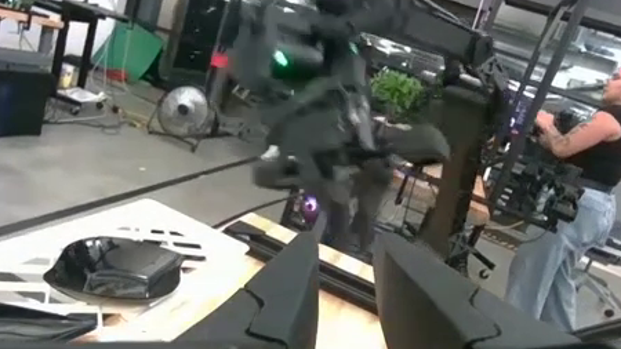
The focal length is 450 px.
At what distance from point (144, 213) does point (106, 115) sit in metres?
4.04

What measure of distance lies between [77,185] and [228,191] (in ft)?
3.48

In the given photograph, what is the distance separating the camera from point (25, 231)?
6.806 ft

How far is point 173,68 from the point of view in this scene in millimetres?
5024

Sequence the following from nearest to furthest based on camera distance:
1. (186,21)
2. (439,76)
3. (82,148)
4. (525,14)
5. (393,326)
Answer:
(393,326), (439,76), (82,148), (525,14), (186,21)

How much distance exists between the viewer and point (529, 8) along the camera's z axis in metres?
3.82

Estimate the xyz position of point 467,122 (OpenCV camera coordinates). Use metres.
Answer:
(0.212, -0.071, 0.608)

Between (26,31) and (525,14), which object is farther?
(525,14)

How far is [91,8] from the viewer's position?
353.9cm

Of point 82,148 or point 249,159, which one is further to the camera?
point 249,159

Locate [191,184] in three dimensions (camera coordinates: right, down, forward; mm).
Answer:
(-875, 71, 3271)

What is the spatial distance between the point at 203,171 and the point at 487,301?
3.64 m

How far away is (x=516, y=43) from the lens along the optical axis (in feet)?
12.71

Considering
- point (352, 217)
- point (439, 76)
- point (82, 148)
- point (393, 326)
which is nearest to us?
point (393, 326)

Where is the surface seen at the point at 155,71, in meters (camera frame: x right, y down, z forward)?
(-1.770, -1.178, 5.075)

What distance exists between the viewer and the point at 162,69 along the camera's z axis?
5056mm

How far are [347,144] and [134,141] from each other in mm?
3693

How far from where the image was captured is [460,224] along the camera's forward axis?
0.69m

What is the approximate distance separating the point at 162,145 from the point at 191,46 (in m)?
1.56

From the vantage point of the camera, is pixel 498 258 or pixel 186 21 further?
pixel 186 21

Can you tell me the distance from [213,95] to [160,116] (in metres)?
0.68

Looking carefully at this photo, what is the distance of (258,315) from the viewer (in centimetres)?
6.5

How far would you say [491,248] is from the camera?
12.249ft
